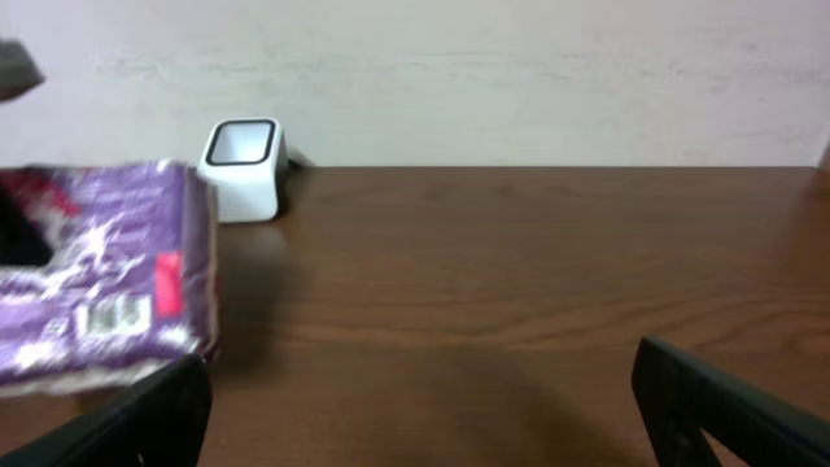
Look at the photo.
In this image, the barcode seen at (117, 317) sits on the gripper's left.
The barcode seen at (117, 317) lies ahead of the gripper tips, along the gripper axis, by 11.4 centimetres.
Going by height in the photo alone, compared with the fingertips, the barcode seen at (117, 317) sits higher.
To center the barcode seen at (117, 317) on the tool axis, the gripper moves 16.0 centimetres to the left and 6.5 centimetres down.
